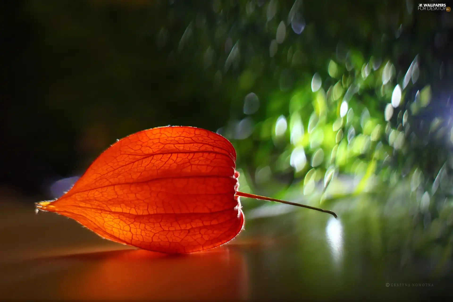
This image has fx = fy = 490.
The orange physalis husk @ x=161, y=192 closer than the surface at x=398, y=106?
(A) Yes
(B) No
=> A
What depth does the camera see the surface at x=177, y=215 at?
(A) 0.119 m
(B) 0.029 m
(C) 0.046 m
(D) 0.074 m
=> A
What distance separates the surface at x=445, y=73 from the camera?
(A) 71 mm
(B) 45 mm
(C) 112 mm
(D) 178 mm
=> D
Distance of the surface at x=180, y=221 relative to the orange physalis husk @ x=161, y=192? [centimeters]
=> 0.9 cm
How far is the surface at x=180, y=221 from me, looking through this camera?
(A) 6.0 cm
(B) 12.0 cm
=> B
